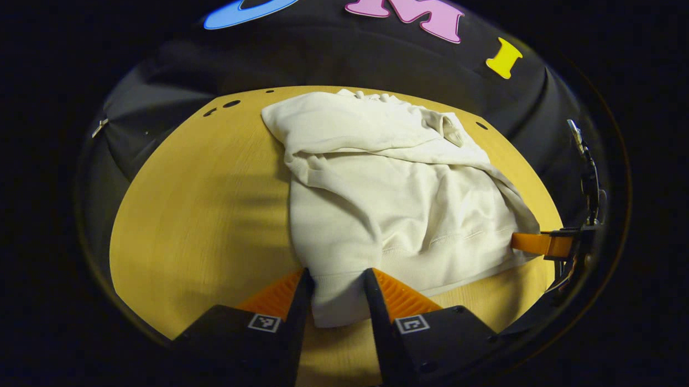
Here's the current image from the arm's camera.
**Question:** Please tell me the depth of the wooden table located at (208, 217) as seen from the camera.
**Answer:** about 16.4cm

**Question:** What's the distance from my viewpoint to the cream hooded sweatshirt located at (396, 195)?
**Answer:** about 19.5cm

**Question:** Which one is less deep in the scene, pixel (369, 182) or pixel (344, 198)?
**Answer:** pixel (344, 198)

**Question:** Estimate depth: pixel (282, 164).
**Answer:** about 22.3cm

**Question:** the camera and pixel (249, 132) more than 60cm apart?
**Answer:** no

**Question:** In this picture, how far from the camera is pixel (381, 185)?
**Answer:** about 20.4cm

**Question:** Work out how far pixel (199, 252) is from the camera's viewpoint.
**Answer:** about 13.6cm

